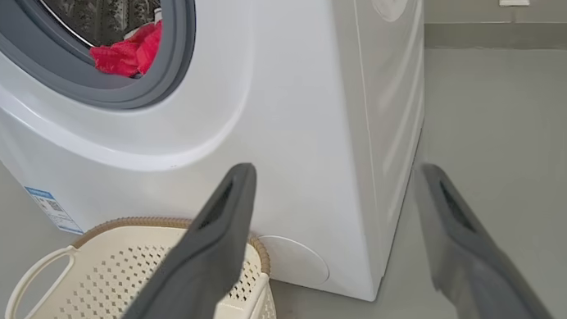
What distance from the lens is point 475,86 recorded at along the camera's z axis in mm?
768

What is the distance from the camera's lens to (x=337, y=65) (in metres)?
0.293

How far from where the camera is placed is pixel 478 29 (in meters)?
0.840

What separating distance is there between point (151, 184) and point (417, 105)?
0.407 meters

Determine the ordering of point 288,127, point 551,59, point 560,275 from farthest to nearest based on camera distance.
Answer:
1. point 551,59
2. point 560,275
3. point 288,127

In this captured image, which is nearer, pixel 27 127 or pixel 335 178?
pixel 335 178

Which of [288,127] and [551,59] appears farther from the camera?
[551,59]

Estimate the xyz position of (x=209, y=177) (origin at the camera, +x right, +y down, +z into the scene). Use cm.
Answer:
(-8.1, 1.9, 45.5)

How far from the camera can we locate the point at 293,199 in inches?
16.67

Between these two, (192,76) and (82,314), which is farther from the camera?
(82,314)

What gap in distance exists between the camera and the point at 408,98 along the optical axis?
53.9 centimetres

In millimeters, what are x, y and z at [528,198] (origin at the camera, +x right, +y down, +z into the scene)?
(356, 58, 563)

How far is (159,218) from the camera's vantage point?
0.547m

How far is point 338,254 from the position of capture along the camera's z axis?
46.0cm

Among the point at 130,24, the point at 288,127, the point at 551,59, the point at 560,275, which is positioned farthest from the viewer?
the point at 551,59

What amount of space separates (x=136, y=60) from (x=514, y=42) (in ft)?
2.561

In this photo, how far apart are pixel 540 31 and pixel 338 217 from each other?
706 mm

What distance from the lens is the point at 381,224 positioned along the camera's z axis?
475 millimetres

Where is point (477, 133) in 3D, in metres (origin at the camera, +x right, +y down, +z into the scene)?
(0.340, -0.044, 0.678)

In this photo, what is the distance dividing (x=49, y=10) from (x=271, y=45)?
0.366 m

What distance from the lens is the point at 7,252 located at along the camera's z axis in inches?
30.12

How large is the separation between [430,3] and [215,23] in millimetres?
804

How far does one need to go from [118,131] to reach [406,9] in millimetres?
376
